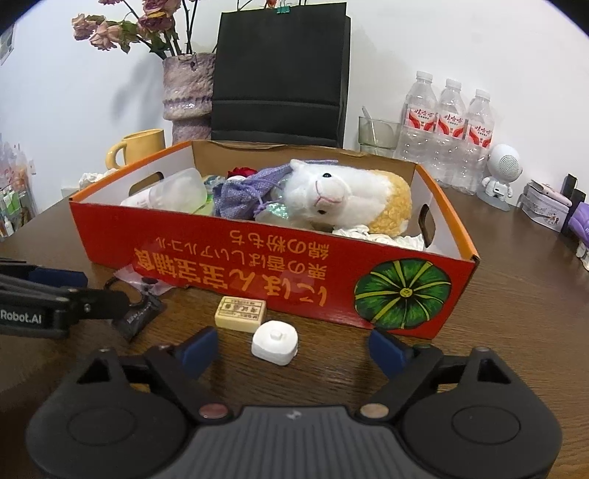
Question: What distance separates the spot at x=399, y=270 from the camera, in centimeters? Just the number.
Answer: 14.8

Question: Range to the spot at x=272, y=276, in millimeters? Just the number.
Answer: 173

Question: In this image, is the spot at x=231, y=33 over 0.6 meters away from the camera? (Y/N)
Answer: N.

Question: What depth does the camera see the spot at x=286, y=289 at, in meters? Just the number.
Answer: 0.178

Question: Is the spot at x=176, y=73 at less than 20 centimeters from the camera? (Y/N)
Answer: N.

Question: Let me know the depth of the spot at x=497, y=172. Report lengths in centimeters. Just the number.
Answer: 42.1

